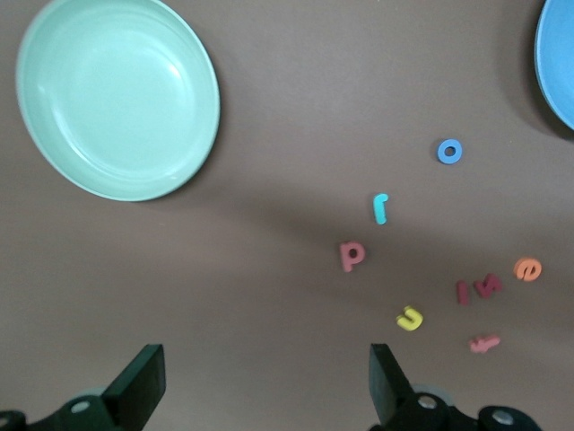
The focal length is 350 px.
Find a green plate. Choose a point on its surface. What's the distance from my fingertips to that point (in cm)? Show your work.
Where the fingertips would meet: at (268, 350), depth ≈ 16.4 cm
Green plate: at (117, 100), depth ≈ 35.5 cm
Forward = object depth - fingertip depth = 35.5 - 16.4 = 19.1 cm
Right of the fingertips ≈ -16.8 cm
Down from the fingertips ≈ -18.5 cm
Total distance = √(forward² + right² + down²) = √(19.1² + (-16.8)² + (-18.5)²) = 31.5 cm
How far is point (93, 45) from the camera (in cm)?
34.3
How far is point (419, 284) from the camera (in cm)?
39.7
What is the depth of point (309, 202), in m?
0.379
